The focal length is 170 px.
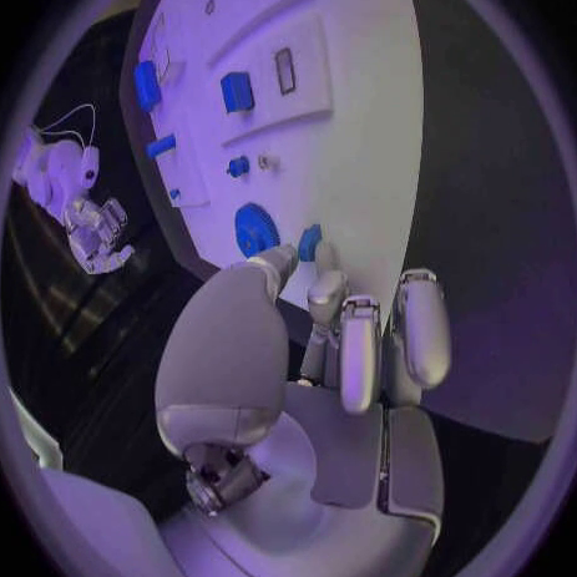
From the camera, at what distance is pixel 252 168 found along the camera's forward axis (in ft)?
0.454

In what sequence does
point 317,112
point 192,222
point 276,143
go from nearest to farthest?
point 317,112 < point 276,143 < point 192,222

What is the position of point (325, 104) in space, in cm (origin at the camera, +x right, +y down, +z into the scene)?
(2.1, -8.6, 7.4)

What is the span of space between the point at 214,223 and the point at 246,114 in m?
0.155

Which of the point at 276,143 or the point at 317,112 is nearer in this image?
the point at 317,112

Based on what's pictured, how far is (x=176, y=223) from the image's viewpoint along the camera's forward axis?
0.360 metres

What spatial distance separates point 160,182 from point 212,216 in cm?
24.3

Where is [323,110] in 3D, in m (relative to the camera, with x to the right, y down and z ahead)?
(0.020, -0.084, 0.077)

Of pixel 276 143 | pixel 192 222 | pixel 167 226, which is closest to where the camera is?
pixel 276 143

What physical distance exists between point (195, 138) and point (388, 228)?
0.709ft

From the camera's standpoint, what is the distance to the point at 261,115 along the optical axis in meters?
0.096

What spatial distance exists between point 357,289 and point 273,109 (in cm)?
13.4

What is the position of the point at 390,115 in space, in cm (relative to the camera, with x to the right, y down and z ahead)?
(5.4, -7.4, 6.1)

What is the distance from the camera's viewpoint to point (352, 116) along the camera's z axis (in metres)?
0.073

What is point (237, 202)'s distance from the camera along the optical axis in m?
0.177

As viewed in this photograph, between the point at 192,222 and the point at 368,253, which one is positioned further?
the point at 192,222

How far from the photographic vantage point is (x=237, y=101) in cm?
8.5

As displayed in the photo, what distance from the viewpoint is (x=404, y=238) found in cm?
9.6

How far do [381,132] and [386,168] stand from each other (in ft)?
0.057

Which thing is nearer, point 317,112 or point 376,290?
point 317,112

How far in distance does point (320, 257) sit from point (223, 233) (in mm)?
167

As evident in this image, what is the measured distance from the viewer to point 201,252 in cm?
32.7

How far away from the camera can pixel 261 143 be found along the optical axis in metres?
0.118
